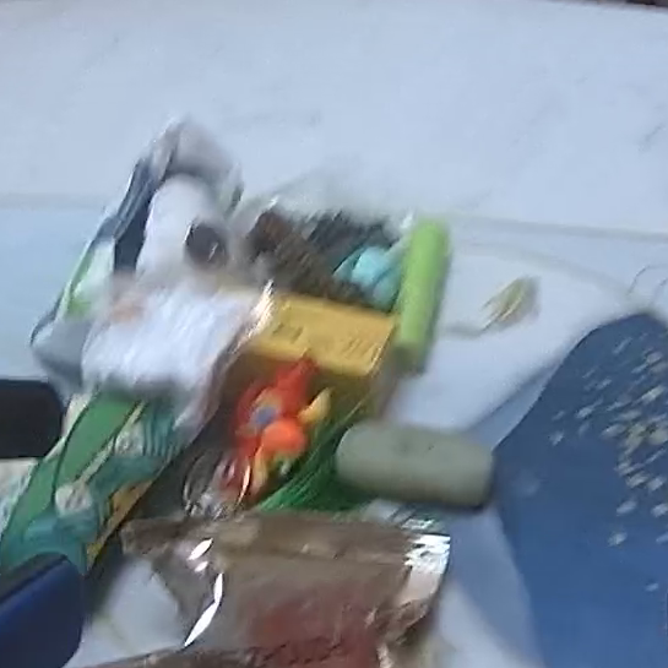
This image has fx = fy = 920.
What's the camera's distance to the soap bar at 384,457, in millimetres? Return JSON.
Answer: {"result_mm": 303}
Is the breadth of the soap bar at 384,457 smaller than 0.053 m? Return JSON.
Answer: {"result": true}
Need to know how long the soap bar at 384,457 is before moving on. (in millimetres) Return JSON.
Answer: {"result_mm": 52}
